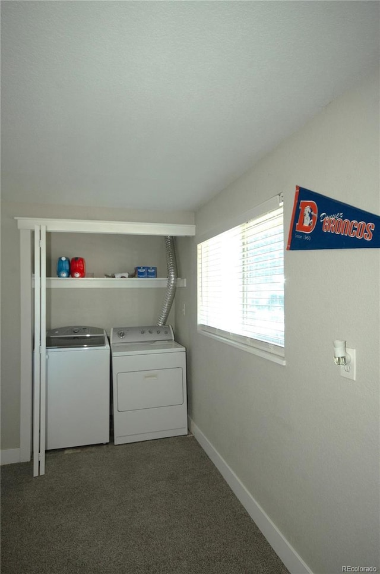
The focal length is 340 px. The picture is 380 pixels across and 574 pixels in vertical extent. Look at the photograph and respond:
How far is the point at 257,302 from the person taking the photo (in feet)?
7.43

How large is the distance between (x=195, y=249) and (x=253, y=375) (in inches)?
64.6

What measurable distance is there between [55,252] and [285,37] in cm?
329

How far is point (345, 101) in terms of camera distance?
1.41 metres

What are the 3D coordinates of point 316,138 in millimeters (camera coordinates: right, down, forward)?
(599, -702, 1599)

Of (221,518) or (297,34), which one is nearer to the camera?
(297,34)

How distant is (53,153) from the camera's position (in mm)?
2018

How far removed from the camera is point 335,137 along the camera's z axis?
147 cm

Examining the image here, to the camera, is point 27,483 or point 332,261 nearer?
point 332,261

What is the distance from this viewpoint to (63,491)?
102 inches

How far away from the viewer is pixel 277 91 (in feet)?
4.60

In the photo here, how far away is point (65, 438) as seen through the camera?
3211 mm

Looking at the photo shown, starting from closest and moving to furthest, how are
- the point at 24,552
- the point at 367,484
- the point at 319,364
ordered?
the point at 367,484, the point at 319,364, the point at 24,552

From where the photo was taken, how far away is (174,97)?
4.68 ft

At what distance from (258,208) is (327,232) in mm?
721

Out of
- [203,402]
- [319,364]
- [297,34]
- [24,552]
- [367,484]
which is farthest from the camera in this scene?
[203,402]

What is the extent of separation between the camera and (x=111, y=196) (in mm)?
2926

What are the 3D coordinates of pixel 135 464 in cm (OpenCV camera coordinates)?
(-48, 155, 296)

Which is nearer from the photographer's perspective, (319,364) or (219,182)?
(319,364)

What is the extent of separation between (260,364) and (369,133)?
139cm

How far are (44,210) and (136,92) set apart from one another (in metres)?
2.06

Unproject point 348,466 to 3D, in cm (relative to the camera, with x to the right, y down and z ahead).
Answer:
(66, 74, 140)

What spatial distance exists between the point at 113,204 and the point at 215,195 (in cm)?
98
